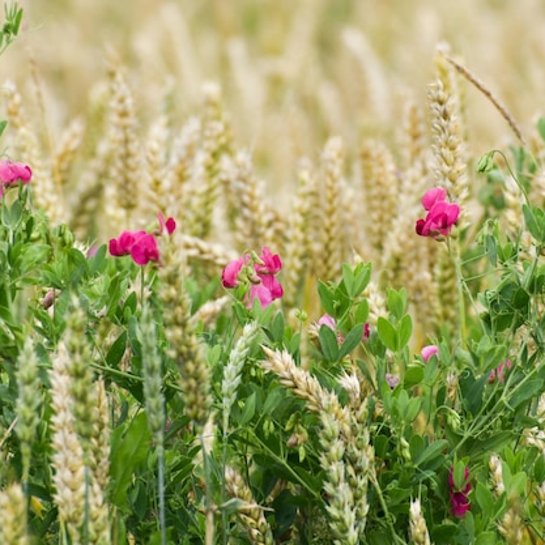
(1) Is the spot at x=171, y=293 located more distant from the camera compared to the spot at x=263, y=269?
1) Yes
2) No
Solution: 2
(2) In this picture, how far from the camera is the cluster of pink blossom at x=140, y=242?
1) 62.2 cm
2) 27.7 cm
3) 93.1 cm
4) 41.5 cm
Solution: 1
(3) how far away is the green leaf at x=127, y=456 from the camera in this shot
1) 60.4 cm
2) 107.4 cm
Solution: 1
